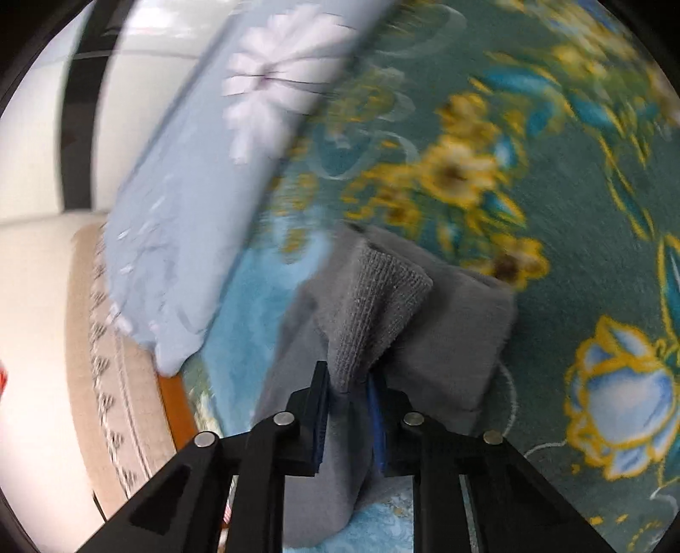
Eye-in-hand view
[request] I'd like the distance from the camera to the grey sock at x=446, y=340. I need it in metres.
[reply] 0.108
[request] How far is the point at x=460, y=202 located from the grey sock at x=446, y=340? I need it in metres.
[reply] 0.067
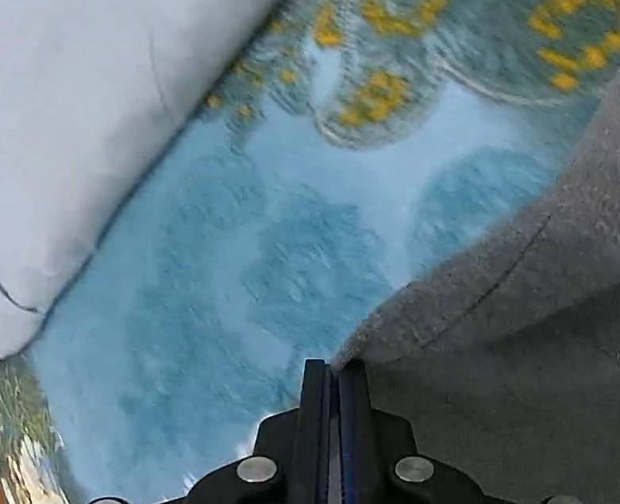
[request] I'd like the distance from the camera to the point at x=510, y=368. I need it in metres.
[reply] 0.138
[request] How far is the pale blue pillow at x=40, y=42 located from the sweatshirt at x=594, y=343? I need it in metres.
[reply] 0.401
